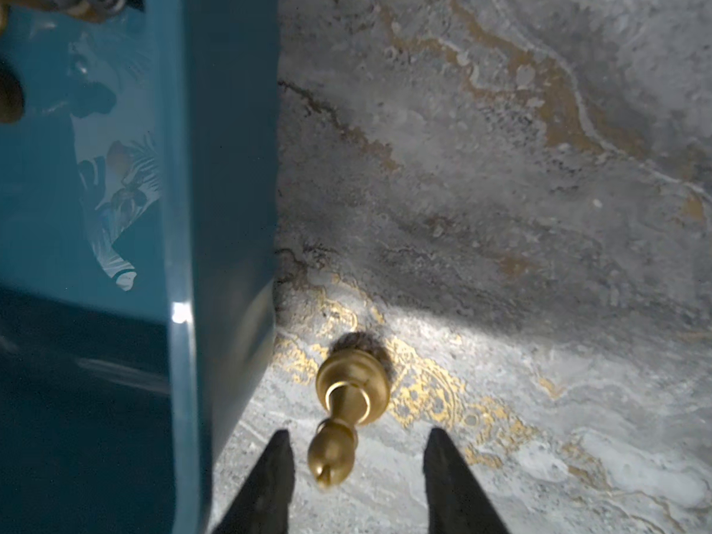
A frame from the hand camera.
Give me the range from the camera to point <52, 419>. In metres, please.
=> Around 0.149 m.
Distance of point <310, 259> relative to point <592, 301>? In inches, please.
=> Around 3.4 in.
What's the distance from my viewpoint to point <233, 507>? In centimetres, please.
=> Around 7.3 cm.
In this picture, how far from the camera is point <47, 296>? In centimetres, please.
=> Around 16.0 cm.
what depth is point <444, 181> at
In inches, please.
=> Around 4.5 in.
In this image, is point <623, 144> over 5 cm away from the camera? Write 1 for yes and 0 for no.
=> 1
